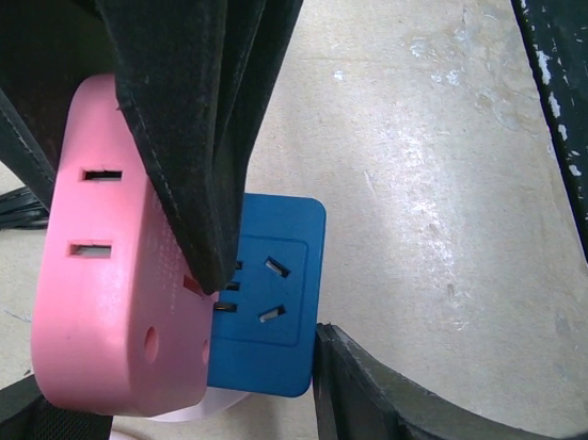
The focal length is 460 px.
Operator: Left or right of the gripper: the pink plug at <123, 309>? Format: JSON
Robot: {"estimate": "left"}
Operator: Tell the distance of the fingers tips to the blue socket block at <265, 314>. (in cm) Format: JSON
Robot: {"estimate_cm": 2.2}
